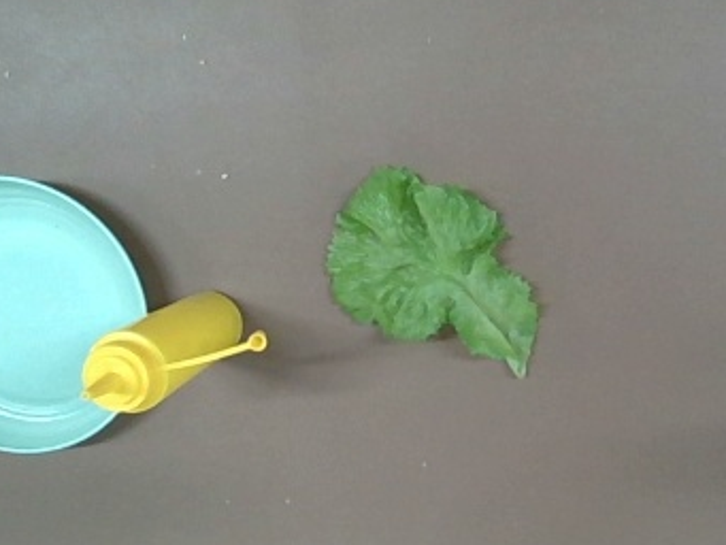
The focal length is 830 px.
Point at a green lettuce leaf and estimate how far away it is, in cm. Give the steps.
Pixel: (414, 265)
Edge pixels: (335, 233), (530, 293)
Size in the image = sqrt((530 - 335)^2 + (293 - 233)^2) = 204 px
Actual size ≈ 14.1 cm
Distance from the camera = focal length * actual size / size in the image = 830 * 14.1 / 204 = 57.4 cm
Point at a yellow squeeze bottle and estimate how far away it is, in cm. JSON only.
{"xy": [139, 365], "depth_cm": 44.0}
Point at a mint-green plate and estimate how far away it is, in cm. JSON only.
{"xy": [1, 279], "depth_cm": 58.8}
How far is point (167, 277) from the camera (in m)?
0.59
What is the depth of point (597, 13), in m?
0.54
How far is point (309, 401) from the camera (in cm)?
59.9
